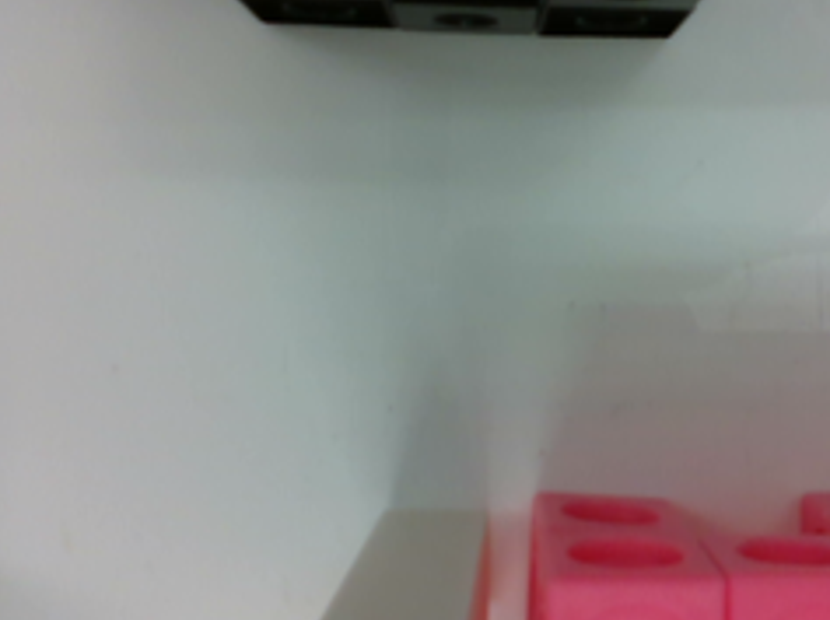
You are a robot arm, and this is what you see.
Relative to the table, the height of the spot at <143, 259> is 0.0 in.
